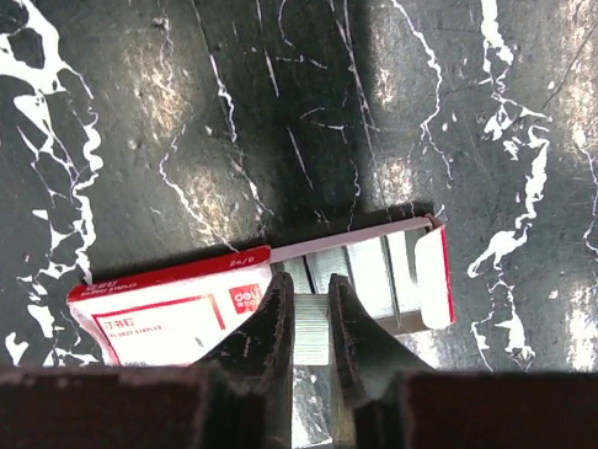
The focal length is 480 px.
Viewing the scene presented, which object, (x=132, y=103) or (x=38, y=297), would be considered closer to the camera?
(x=132, y=103)

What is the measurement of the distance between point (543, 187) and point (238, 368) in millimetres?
116

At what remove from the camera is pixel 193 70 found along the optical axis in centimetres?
13.5

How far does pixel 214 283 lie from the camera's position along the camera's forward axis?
0.153 metres

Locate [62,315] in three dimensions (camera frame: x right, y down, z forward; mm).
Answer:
(-84, 32, 174)

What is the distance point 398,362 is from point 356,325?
0.021 meters

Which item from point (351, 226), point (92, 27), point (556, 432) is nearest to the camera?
point (556, 432)

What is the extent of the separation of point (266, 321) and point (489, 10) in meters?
0.100

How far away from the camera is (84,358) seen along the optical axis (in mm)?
182

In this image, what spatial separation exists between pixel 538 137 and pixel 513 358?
0.285 ft

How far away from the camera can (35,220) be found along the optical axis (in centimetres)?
15.7

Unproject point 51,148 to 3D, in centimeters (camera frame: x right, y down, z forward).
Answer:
(-7.4, -2.3, 14.6)

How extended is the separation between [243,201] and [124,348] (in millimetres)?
66

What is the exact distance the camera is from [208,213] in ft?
0.507

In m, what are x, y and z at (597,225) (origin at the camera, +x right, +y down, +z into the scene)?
(0.099, 0.000, 0.154)

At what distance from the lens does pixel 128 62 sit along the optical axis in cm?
13.5

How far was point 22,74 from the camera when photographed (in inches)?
5.39

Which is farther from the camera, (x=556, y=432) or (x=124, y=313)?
(x=124, y=313)

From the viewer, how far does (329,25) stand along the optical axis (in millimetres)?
129

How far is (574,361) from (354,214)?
10.7 centimetres

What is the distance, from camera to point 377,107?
13.9 centimetres

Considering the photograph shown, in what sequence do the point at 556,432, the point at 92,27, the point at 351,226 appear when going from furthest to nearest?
1. the point at 351,226
2. the point at 92,27
3. the point at 556,432
